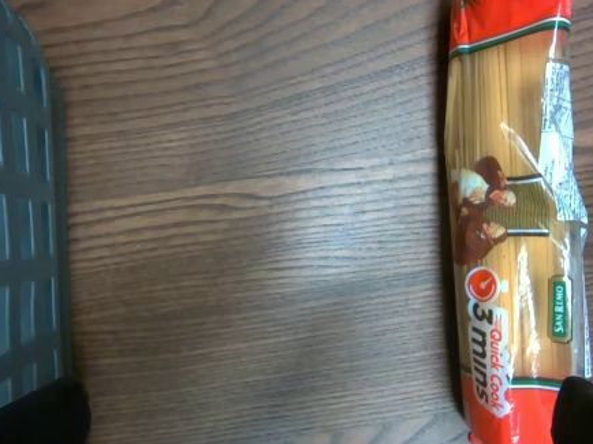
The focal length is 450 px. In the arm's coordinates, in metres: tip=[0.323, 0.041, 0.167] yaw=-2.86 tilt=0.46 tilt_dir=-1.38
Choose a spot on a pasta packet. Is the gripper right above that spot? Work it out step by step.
Pasta packet: at (515, 230)
Going straight down, the gripper lands at: (296, 301)
Offset right in the image ~ 0.109 m
Offset up in the image ~ 0.043 m
Image right, in the arm's axes = (cos(yaw), sin(yaw)) = (cos(-2.86), sin(-2.86)) = (-0.961, -0.278)
Image up, in the arm's axes = (-sin(yaw), cos(yaw)) = (0.278, -0.961)
Move = offset right * image right + offset up * image up = 0.109 * (-0.961, -0.278) + 0.043 * (0.278, -0.961) = (-0.093, -0.072) m
Goal = tip + move = (0.323, 0.041) + (-0.093, -0.072) = (0.230, -0.031) m
Distance to move = sqrt((-0.093)**2 + (-0.072)**2) = 0.118 m
Lined up (within 0.02 m)? 0.118 >= 0.02, so no
